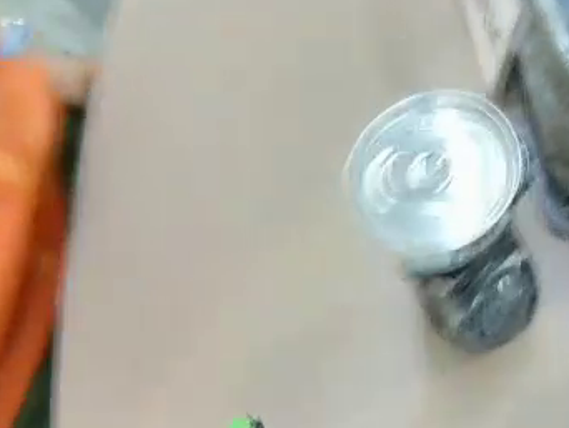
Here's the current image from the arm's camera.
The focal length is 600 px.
Measure pixel [483, 5] to pixel [345, 368], straight line.
A: 0.210 m B: 0.318 m
A
Please estimate how far pixel [291, 425] lies from pixel [283, 265].
A: 0.227 m B: 0.090 m C: 0.056 m D: 0.142 m
B
Based on this photo, what's the distance between pixel [94, 228] and pixel [336, 19]?
A: 0.325 m B: 0.223 m C: 0.153 m D: 0.105 m
B
Camera distance of pixel [483, 5]?
A: 0.949 m B: 0.542 m C: 0.309 m
C
Along the viewing direction, how far away is pixel [291, 425]?
A: 0.119 m B: 0.188 m C: 0.470 m D: 0.297 m
D
